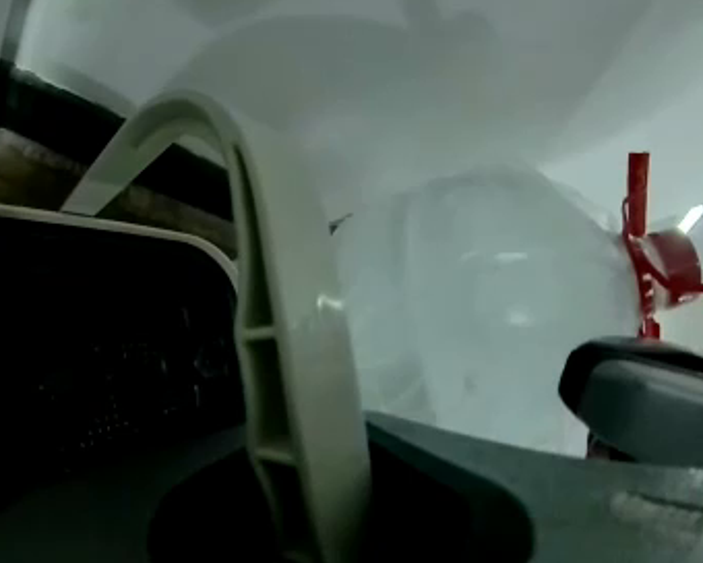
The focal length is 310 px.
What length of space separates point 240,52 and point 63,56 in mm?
151

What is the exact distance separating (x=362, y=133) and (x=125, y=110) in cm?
23.7

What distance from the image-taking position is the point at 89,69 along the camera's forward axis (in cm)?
17.1

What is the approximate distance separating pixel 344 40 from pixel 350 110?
76 millimetres

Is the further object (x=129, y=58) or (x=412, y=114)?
(x=412, y=114)

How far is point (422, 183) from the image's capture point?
0.402 meters

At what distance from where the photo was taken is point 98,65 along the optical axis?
170 millimetres

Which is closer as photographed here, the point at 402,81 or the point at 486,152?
the point at 402,81

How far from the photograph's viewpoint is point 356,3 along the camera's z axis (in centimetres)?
17.4

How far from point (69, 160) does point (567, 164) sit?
2.045ft

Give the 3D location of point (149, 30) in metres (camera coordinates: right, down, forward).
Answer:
(-0.146, -0.184, 0.160)

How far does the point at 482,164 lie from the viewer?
0.374 meters

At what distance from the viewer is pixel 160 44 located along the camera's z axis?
0.173 meters

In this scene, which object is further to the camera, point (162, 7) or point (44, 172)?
point (44, 172)

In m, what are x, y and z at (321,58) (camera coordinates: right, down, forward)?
(-0.022, -0.180, 0.216)

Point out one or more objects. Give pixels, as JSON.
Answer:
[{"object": "container", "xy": [9, 365]}]

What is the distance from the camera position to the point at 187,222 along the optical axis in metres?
0.355

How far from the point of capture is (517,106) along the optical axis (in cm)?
28.2
